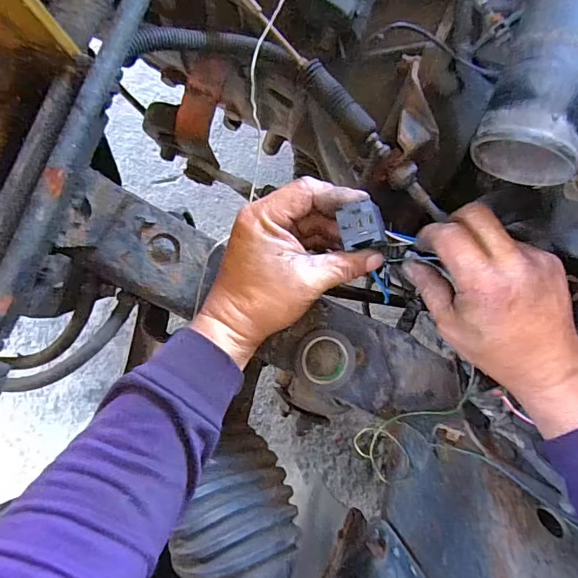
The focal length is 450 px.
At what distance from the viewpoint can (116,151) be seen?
1025 mm

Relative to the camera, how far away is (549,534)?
0.33m

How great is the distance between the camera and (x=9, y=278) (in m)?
0.28

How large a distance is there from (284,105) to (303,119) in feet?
0.16

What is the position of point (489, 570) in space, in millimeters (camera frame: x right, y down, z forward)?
(140, 196, 306)

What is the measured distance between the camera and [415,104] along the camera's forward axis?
41.0cm

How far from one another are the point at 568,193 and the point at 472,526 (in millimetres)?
265

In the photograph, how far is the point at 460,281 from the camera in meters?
0.29

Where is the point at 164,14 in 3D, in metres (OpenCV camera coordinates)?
(-0.141, -0.313, 0.525)

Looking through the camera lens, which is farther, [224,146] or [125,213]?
[224,146]

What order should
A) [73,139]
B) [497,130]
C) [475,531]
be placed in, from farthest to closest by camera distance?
[475,531] > [73,139] > [497,130]

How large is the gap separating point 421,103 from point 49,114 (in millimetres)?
303

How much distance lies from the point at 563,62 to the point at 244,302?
245mm

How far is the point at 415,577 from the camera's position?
378mm

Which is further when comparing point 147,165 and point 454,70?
point 147,165

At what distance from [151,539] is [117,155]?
914mm

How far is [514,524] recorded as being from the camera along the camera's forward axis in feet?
1.04

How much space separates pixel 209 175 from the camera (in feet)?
1.85

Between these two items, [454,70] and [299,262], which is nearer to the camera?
[299,262]

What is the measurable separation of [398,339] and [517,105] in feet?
0.70

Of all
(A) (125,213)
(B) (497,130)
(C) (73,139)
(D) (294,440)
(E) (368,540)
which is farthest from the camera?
(D) (294,440)

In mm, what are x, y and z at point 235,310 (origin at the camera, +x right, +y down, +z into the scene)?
(-37, 15, 321)

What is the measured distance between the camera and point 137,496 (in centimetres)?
27.9
